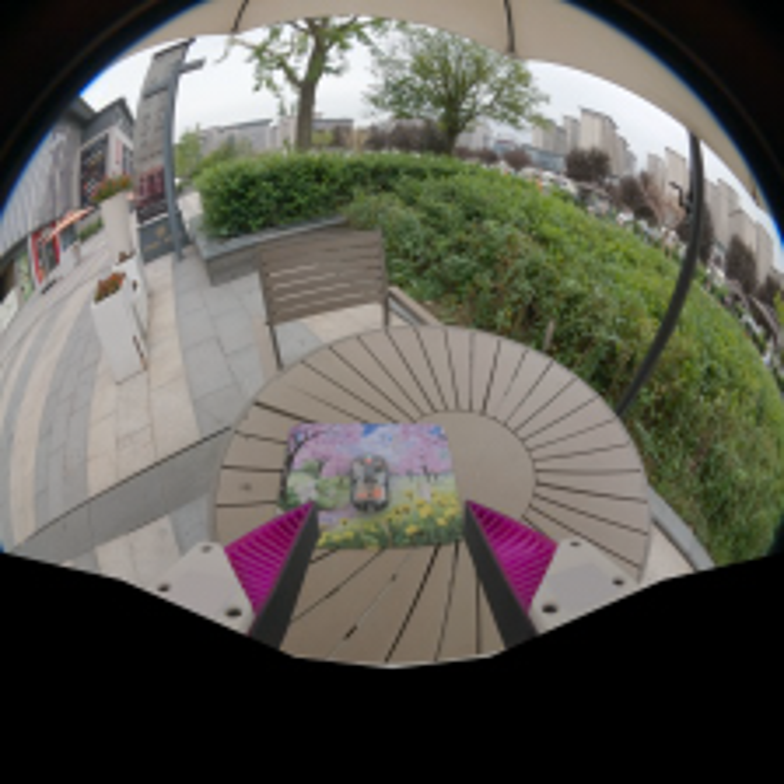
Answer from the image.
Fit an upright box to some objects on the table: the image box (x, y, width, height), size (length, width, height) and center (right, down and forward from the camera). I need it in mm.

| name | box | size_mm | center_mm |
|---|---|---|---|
| floral mouse pad | [280, 424, 182, 126] | [267, 213, 30] | [-34, 127, 450] |

